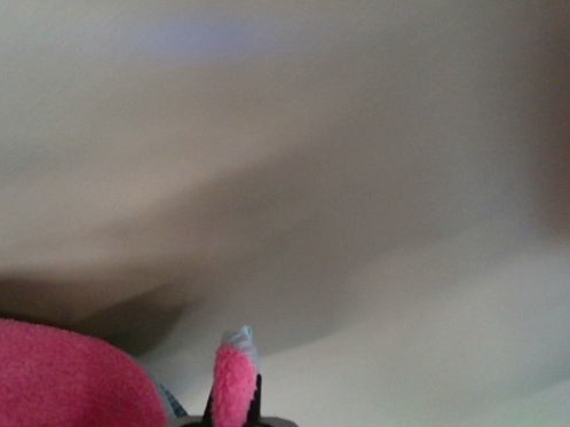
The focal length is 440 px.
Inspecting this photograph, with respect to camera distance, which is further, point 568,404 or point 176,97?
point 568,404

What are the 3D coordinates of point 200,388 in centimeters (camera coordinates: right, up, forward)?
(-4.5, -9.3, 22.8)

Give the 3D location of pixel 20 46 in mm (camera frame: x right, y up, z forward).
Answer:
(-75, 47, 124)

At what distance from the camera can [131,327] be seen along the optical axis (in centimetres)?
19.3

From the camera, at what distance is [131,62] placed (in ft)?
0.436

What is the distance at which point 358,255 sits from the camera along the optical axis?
197 millimetres

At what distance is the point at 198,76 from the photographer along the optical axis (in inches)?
5.49

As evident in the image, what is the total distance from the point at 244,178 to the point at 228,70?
0.129ft

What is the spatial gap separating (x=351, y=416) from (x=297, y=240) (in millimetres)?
152

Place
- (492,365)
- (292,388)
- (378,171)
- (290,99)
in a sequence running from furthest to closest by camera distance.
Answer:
(492,365) > (292,388) > (378,171) > (290,99)

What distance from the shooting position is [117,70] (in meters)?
0.133

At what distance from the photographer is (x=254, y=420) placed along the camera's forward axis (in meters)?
0.121

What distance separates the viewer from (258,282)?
19.4 cm

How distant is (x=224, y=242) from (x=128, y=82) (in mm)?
70

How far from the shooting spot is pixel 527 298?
0.241 meters

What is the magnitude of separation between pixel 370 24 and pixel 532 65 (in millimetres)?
65

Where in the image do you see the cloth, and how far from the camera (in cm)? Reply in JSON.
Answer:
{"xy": [5, 393], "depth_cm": 13.3}

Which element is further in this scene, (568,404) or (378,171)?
(568,404)
